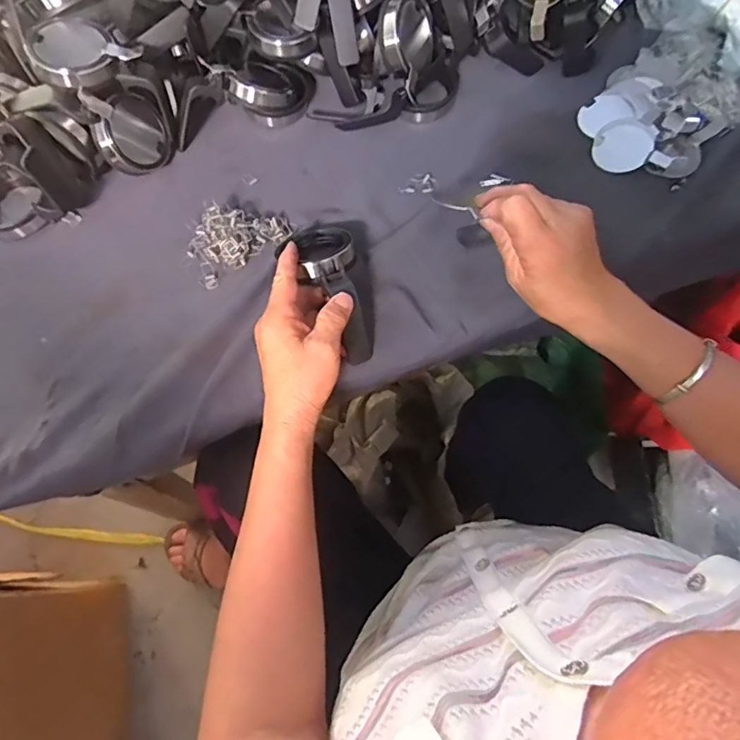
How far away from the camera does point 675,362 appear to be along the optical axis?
0.386 m

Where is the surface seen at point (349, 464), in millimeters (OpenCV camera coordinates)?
(-25, 116, 628)

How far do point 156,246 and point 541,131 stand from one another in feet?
1.351

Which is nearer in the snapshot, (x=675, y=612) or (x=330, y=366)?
(x=675, y=612)

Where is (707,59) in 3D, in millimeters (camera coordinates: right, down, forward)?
(359, -331, 542)

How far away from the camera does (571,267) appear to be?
35.9 centimetres

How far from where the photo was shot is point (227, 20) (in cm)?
49.7

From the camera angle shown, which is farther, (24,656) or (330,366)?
(24,656)

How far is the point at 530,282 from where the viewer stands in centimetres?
37.3

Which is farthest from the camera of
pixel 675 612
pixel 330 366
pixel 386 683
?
pixel 330 366

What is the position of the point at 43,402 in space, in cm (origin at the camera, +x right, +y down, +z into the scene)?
(-27.4, 2.7, 42.7)

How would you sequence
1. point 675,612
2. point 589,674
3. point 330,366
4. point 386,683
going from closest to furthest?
point 589,674, point 675,612, point 386,683, point 330,366

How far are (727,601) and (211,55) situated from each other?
2.059ft

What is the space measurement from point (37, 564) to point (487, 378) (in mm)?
797

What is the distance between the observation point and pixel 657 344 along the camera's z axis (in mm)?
386

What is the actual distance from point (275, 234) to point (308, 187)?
0.065 m

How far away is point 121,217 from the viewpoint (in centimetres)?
49.3

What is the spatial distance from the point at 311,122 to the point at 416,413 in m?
0.421

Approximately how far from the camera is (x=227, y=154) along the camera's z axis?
0.535 m

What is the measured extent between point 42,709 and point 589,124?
825 millimetres

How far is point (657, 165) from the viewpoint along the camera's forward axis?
0.502 m

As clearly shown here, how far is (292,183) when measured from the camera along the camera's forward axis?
51.2cm
